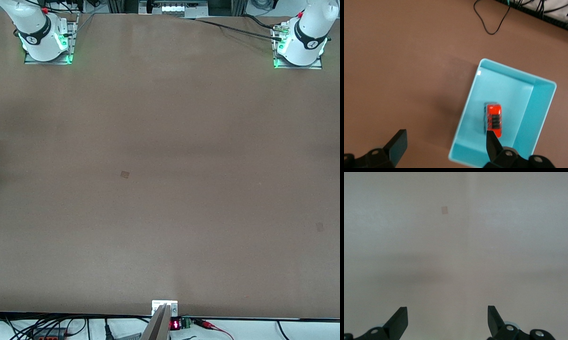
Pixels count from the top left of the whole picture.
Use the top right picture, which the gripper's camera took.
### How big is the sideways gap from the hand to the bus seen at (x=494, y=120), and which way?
Right: 13.7 centimeters

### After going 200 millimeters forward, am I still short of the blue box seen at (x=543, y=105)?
Yes

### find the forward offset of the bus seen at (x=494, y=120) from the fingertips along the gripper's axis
27.2 centimeters

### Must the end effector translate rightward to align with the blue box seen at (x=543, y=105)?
Yes

